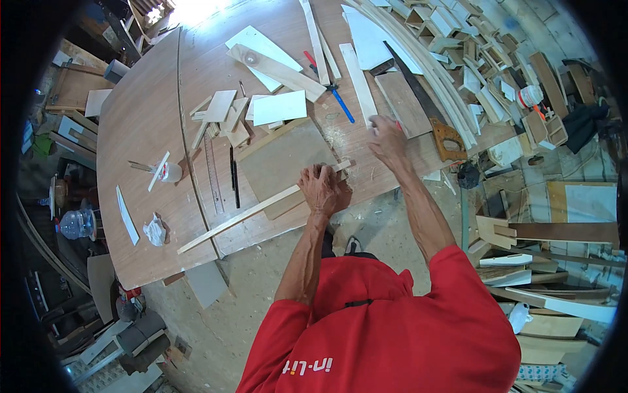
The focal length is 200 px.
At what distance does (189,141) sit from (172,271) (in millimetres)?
470

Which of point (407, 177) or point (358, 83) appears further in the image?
point (358, 83)

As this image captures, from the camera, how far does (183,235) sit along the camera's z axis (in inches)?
21.62

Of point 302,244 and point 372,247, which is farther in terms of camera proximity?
point 372,247

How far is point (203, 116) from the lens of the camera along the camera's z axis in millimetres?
521

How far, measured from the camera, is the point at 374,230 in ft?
4.333

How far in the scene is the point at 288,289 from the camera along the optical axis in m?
0.357

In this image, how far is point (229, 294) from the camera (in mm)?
1313

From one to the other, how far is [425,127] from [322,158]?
0.321m

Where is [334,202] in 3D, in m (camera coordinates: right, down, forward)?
(0.023, -0.002, 0.478)

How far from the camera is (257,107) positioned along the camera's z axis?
520 mm

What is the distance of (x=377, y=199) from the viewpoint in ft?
4.265

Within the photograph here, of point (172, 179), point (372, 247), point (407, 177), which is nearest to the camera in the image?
point (407, 177)

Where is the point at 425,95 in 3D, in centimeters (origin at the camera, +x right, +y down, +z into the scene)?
(31.4, -33.9, 51.0)

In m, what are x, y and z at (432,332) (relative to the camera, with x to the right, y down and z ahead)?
(0.136, 0.163, 0.188)

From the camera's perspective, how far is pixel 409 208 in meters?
0.389

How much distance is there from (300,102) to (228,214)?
1.254 feet

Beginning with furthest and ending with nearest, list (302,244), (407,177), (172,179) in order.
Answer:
(172,179), (302,244), (407,177)

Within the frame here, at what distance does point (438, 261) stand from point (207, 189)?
631 mm

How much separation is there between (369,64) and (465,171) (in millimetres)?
1206

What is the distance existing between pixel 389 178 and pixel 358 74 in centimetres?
33.5

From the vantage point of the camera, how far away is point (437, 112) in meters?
0.512

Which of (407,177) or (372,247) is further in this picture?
(372,247)
